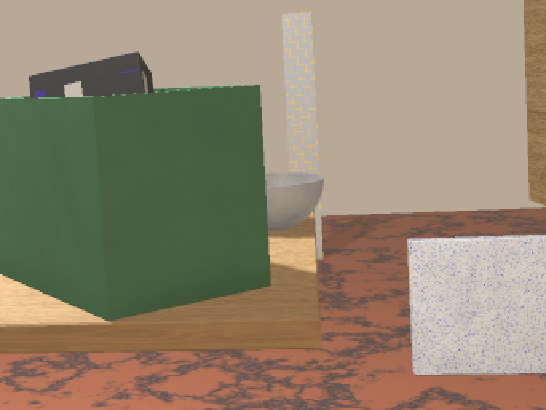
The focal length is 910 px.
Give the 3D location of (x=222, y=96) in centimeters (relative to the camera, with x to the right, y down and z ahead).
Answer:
(-5.2, -11.3, 94.4)

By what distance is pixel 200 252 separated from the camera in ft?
3.099

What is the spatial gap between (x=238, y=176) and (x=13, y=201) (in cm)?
28.4

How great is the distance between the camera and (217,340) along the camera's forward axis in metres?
0.880

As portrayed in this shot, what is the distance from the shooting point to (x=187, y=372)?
9.458 feet

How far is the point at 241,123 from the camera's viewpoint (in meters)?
0.962

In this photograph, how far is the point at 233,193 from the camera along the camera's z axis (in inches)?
37.95

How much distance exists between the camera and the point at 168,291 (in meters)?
0.925

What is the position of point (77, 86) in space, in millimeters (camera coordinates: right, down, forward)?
(-231, -140, 1054)

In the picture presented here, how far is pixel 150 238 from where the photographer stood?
0.907 m

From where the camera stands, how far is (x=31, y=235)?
102.0cm

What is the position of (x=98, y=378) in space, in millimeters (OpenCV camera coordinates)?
(-548, 545, 2844)

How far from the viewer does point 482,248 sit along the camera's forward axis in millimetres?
2733
